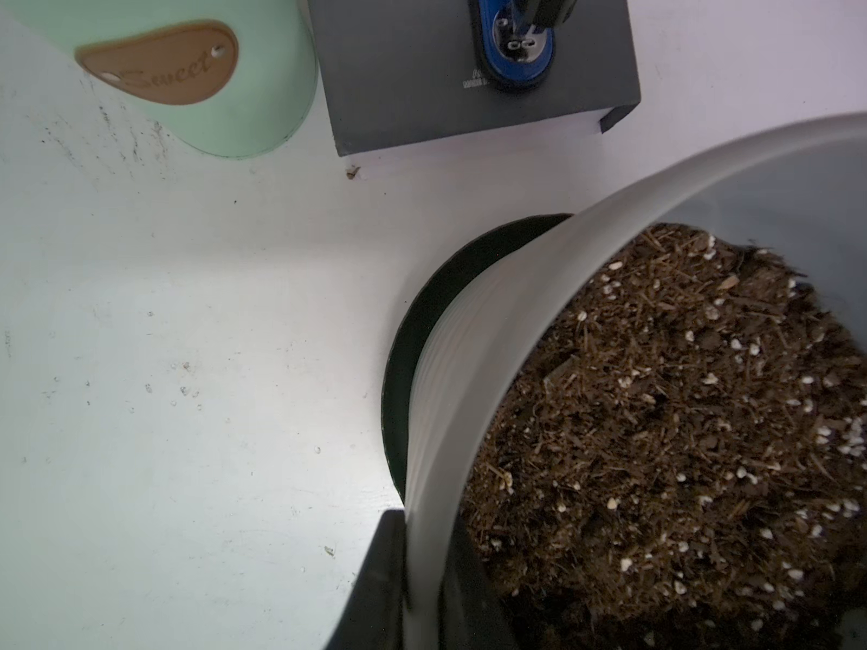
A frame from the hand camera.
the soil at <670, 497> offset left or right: 9.9 cm to the right
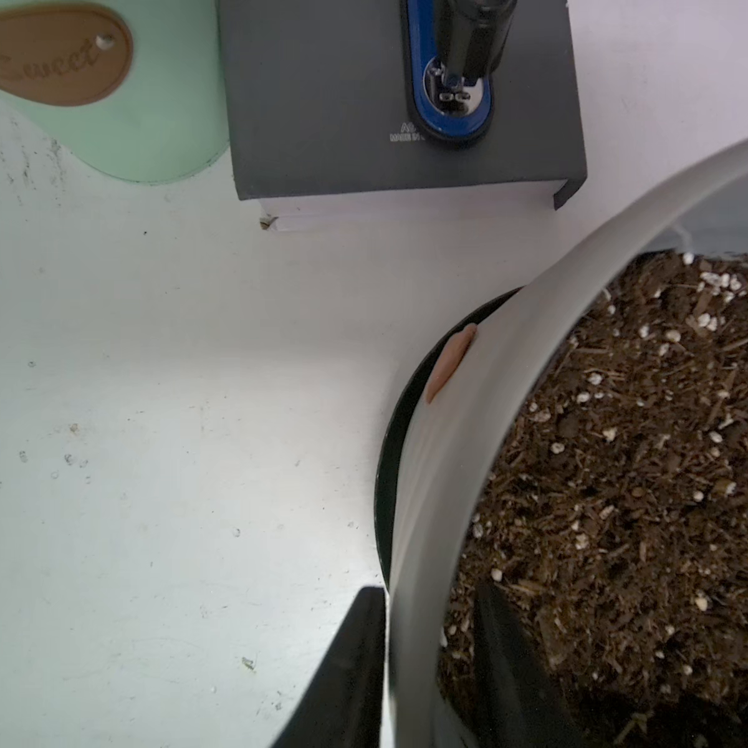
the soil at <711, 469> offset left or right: 9.2 cm to the right
